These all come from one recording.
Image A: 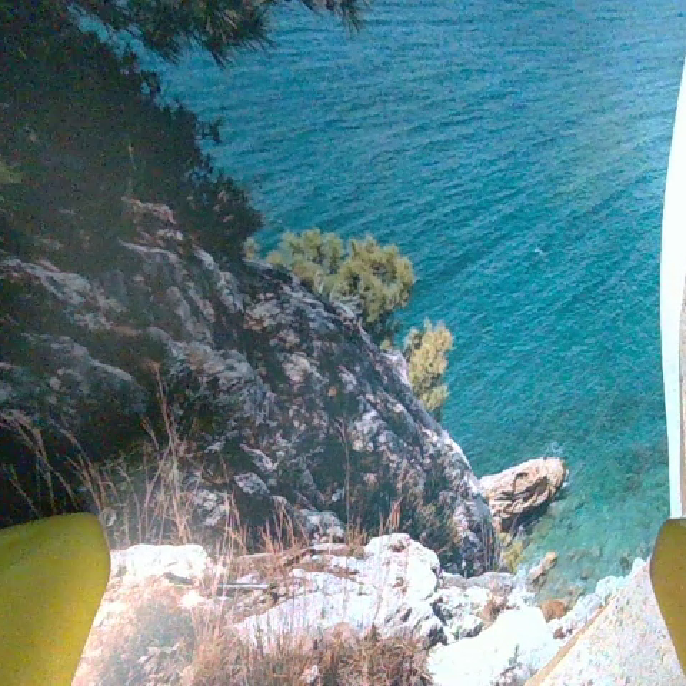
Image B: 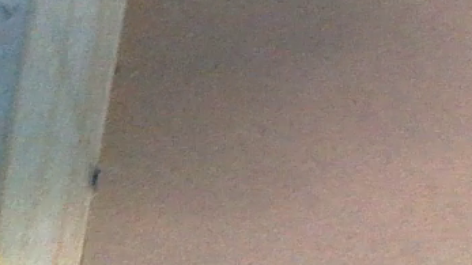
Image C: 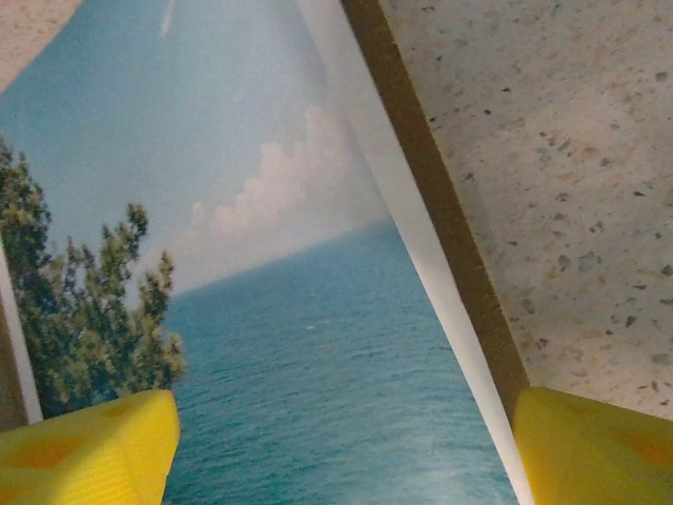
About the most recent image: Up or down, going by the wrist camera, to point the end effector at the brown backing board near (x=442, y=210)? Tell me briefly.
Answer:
In the picture, up.
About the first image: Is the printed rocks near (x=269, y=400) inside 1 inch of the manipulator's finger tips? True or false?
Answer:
false
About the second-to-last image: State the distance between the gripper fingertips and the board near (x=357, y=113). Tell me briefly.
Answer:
Close to 2.8 inches.
